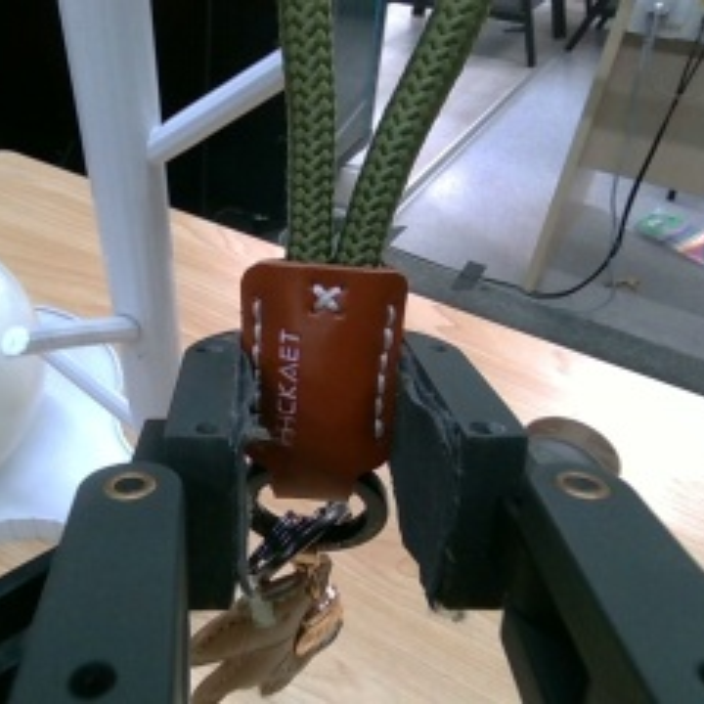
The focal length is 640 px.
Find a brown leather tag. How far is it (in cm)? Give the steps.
Pixel: (321, 309)
Edges: (308, 495), (326, 264)
Apparent span = sqrt((326 - 308)^2 + (495 - 264)^2) = 232 px
Physical span: about 3.5 cm
Distance from the camera = focal length * physical span / apparent span = 640 * 3.5 / 232 = 9.7 cm
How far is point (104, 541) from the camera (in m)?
0.062
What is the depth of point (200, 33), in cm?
124.2
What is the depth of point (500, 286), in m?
1.477
